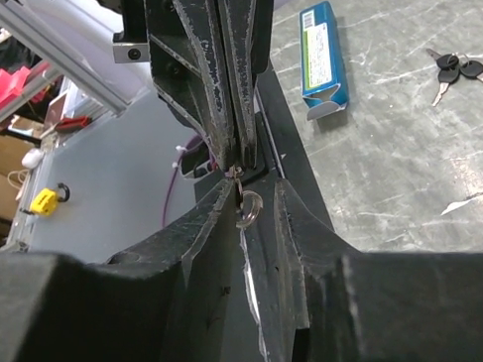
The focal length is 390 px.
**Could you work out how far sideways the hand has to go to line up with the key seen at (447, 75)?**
right: 20.6 centimeters

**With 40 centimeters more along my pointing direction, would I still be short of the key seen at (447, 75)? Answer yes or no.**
no

